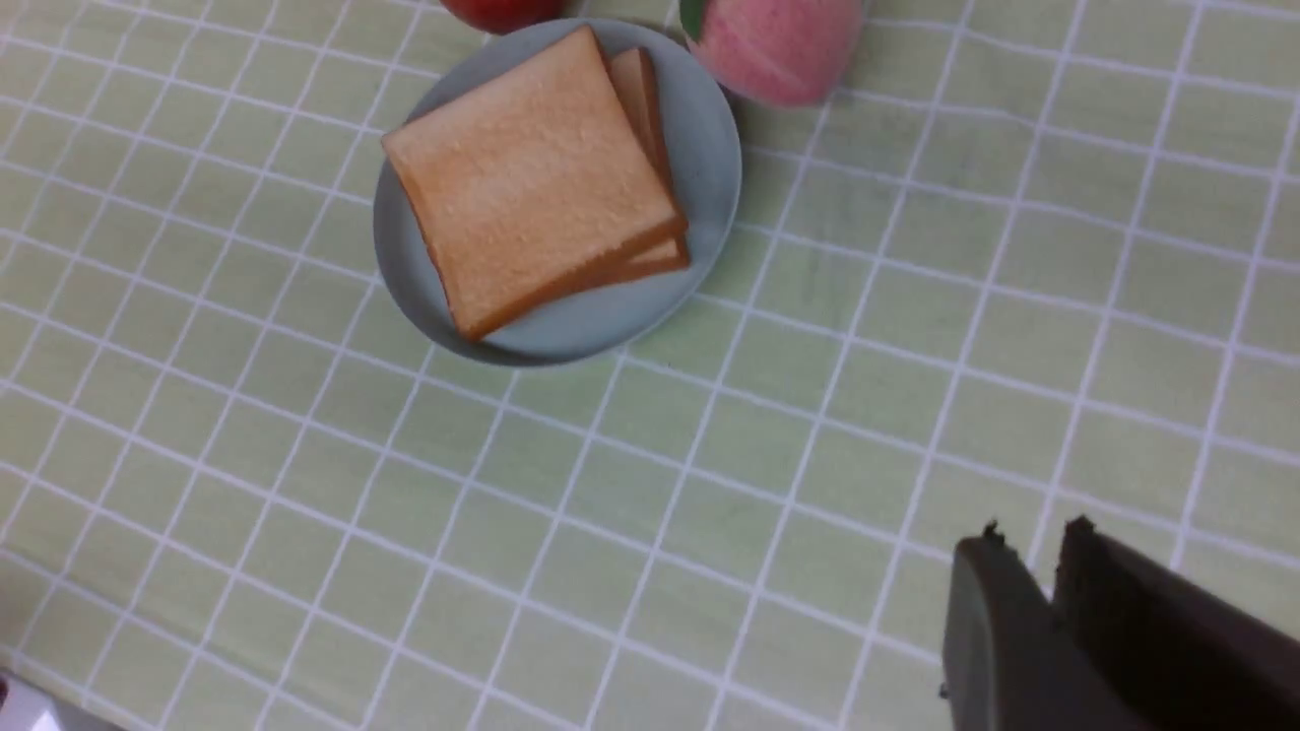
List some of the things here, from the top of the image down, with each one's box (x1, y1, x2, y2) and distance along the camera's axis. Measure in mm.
- pink peach: [689, 0, 862, 107], 390 mm
- gray plate: [373, 19, 741, 367], 440 mm
- toast bread slice: [381, 25, 687, 340], 424 mm
- toast bread slice: [582, 48, 691, 289], 440 mm

